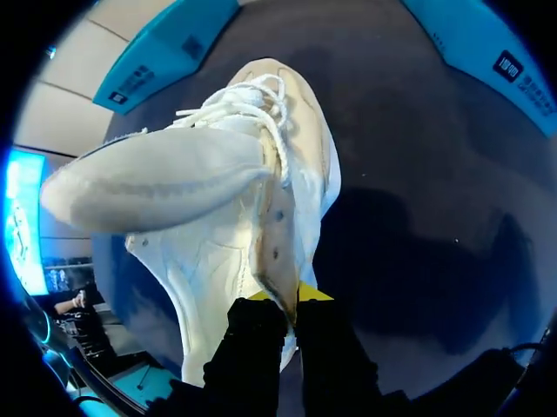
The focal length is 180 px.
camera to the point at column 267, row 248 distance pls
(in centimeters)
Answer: The point at column 267, row 248 sits about 8.2 cm away.
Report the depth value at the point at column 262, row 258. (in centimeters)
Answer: Depth: 8.1 cm.
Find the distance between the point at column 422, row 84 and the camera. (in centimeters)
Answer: Estimated at 13.3 cm.
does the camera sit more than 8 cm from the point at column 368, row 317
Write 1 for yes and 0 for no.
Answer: 1
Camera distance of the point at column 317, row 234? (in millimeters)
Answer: The depth is 109 mm.
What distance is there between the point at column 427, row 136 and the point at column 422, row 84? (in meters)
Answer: 0.078 m
